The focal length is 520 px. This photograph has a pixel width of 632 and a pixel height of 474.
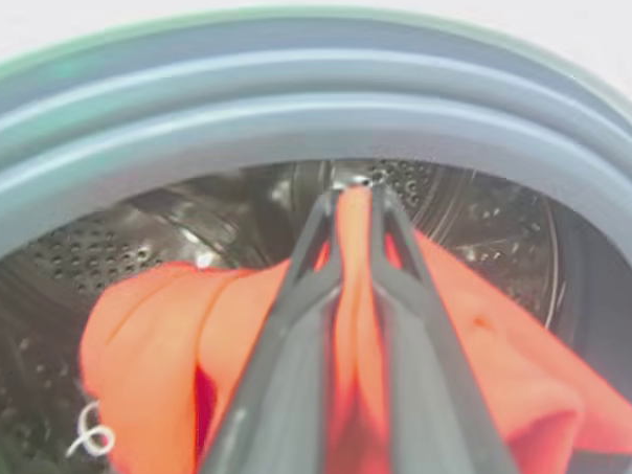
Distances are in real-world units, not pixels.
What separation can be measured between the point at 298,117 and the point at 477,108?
0.057 metres

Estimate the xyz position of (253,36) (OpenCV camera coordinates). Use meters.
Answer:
(-0.017, -0.055, 0.139)

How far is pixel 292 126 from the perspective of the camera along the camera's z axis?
0.153m

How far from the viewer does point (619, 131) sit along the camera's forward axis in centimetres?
13.1

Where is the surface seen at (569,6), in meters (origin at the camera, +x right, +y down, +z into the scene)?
(0.061, -0.056, 0.115)

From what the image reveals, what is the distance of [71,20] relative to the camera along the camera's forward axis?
0.335 ft

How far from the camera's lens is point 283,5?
0.433 feet

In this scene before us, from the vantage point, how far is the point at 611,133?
0.130 m

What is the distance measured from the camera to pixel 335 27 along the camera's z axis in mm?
144

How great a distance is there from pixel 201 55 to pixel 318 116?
37 millimetres

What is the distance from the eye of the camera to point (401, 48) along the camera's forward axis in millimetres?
146

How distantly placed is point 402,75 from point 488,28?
2.8 cm

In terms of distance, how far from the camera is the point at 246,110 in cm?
14.9

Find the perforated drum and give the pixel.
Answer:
[122,248]

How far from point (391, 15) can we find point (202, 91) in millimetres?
58
